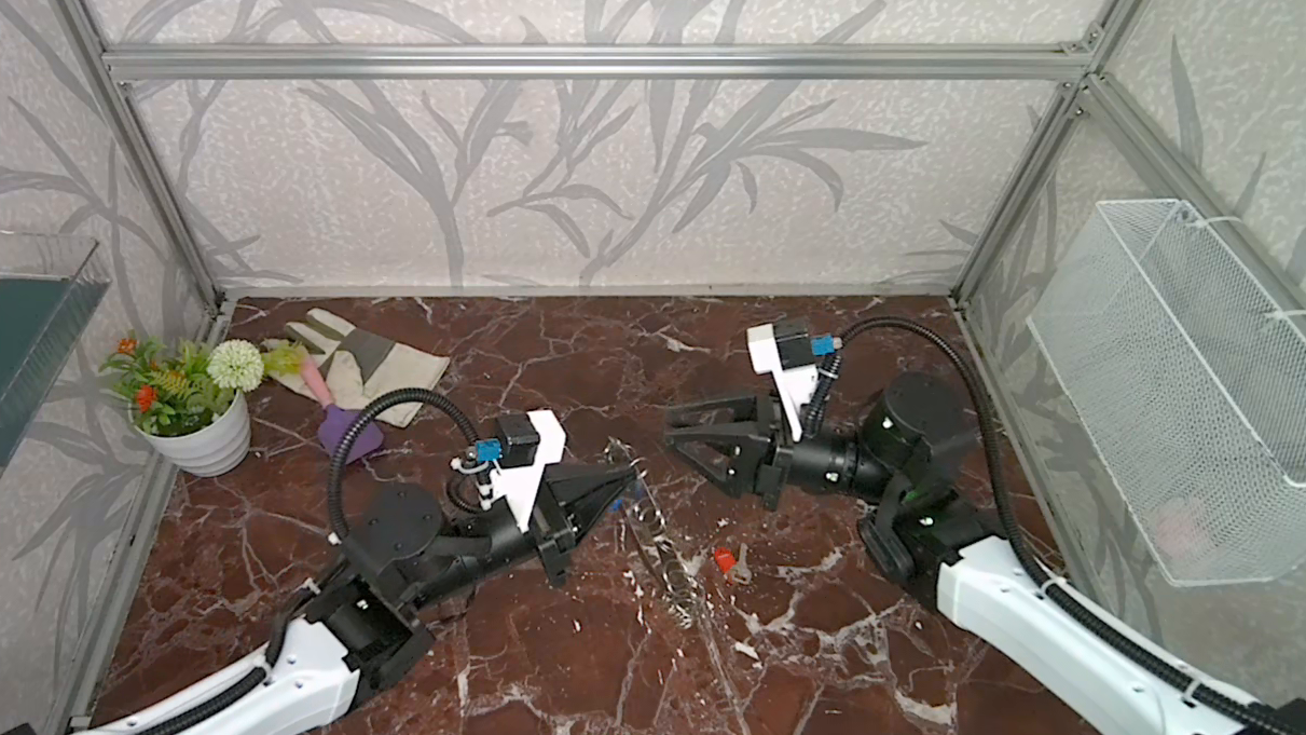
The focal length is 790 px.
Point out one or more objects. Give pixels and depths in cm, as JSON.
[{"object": "artificial green plant with flowers", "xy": [178, 388], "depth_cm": 88.4}, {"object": "white ribbed plant pot", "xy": [212, 450], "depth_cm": 97.6}, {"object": "purple trowel pink handle", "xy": [335, 422], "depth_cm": 108.5}]
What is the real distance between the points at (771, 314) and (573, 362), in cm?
32.0
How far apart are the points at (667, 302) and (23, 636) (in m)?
0.925
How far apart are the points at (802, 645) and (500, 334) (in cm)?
59.6
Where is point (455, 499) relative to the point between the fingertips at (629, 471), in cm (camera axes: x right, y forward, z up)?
-14.0, -4.4, -1.6
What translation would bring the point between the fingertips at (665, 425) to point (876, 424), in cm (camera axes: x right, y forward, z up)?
14.8, -8.3, 0.7
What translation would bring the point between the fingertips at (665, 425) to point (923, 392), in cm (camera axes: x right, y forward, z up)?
18.1, -9.0, 3.2
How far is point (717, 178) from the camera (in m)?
1.140
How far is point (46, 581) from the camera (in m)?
0.894
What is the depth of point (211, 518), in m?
0.992
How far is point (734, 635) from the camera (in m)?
0.896
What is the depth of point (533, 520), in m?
0.607
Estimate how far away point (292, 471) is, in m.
1.048
